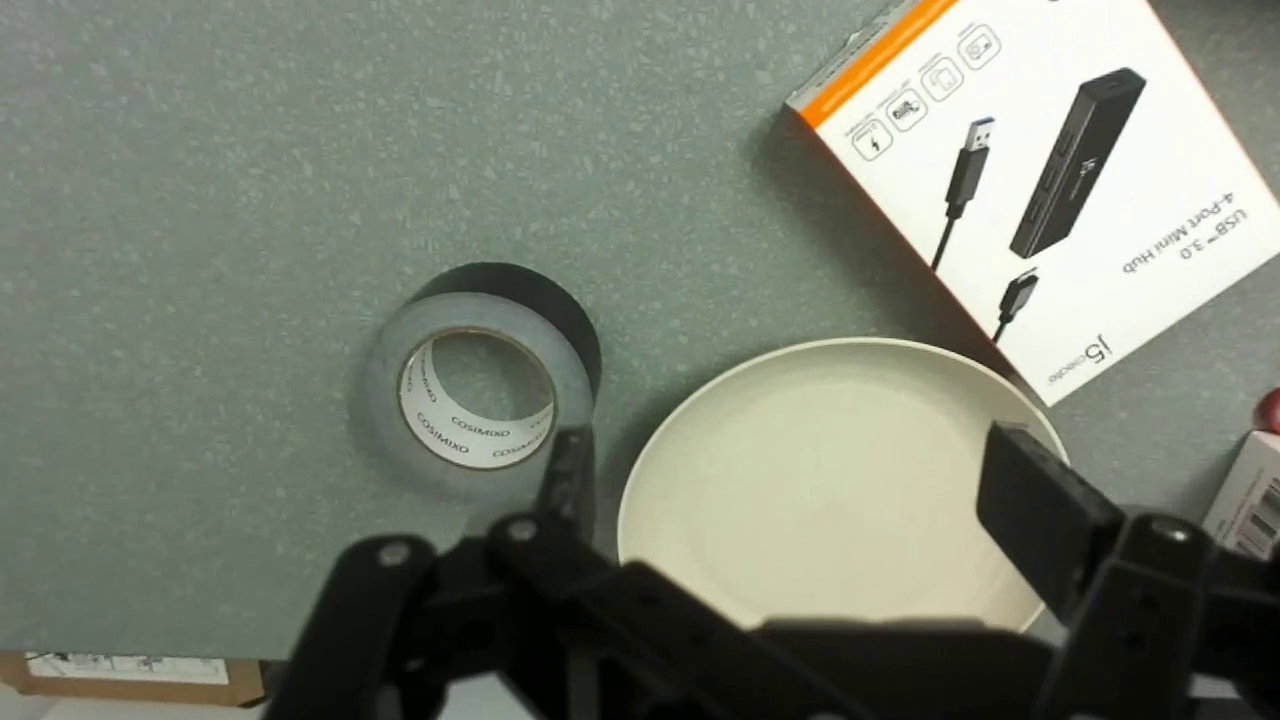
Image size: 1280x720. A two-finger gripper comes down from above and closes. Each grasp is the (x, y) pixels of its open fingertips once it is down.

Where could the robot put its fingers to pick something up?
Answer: [[374, 315], [448, 356]]

